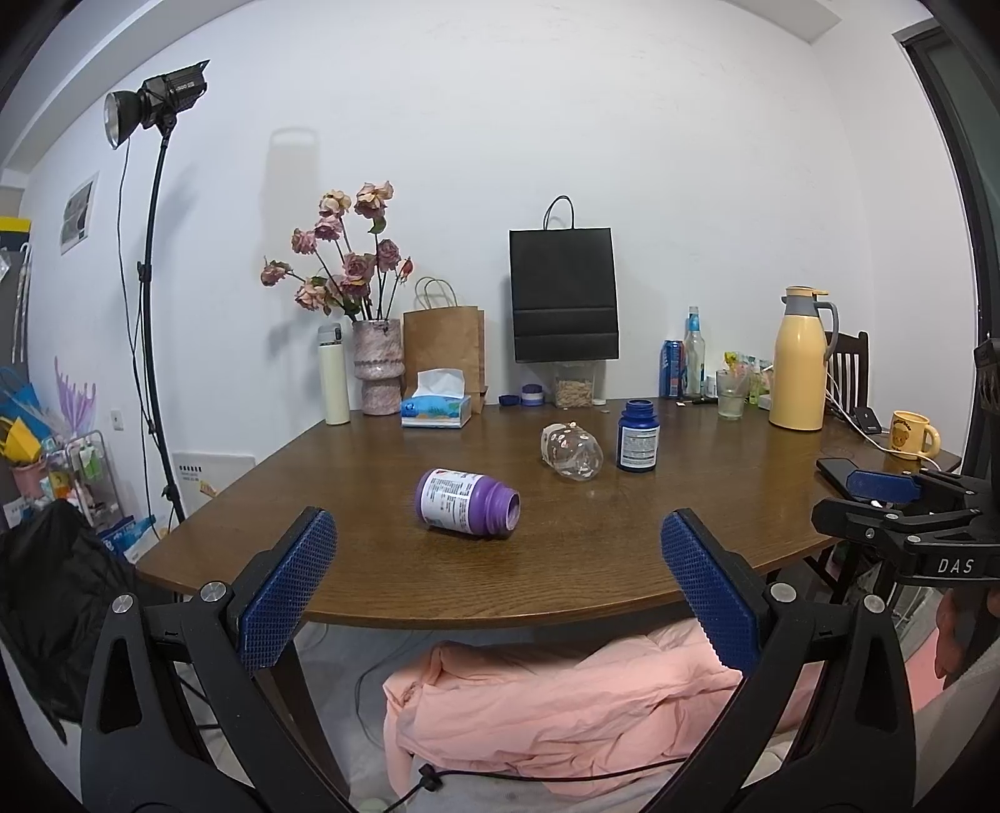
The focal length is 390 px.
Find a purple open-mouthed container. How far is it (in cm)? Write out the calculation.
Position in the image: (467, 502)
Edges: (462, 534), (472, 473)
Size in the image = sqrt((472 - 462)^2 + (534 - 473)^2) = 62 px
Real size ≈ 6.4 cm
Depth = focal length * real size / size in the image = 390 * 6.4 / 62 = 40.3 cm
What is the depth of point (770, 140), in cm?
91.6
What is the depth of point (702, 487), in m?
0.466
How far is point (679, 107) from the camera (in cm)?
89.9
